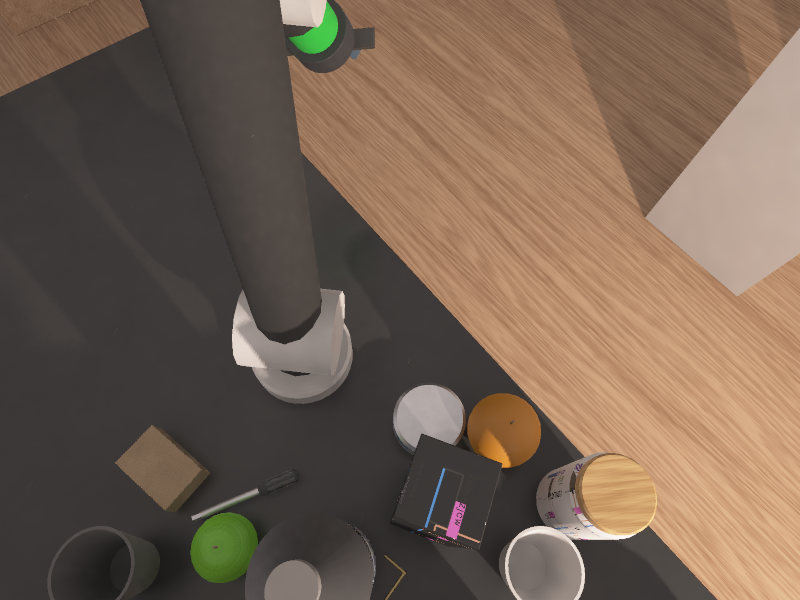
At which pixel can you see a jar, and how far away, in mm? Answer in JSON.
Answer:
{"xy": [597, 498], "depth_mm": 479}

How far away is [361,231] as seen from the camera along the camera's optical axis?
2.481ft

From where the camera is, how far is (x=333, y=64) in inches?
24.40

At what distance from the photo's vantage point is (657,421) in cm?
126.9

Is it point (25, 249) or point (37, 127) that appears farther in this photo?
point (37, 127)

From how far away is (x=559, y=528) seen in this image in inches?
22.14

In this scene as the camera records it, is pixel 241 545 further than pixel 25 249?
No

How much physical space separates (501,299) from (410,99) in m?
0.725

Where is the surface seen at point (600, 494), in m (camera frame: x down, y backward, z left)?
(0.176, -0.481, -0.182)

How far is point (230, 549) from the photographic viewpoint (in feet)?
1.739

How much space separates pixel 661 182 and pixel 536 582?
133.6 centimetres

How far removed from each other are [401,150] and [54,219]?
1.023 metres

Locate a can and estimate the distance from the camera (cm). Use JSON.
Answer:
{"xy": [428, 415], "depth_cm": 61.6}

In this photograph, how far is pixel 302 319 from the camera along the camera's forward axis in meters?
0.517

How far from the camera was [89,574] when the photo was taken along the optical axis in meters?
0.536

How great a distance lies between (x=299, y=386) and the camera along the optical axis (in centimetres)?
62.6

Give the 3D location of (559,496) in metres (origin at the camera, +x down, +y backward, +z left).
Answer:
(0.195, -0.528, -0.159)

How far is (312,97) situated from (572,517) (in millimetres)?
1491

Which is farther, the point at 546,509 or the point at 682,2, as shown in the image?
the point at 682,2
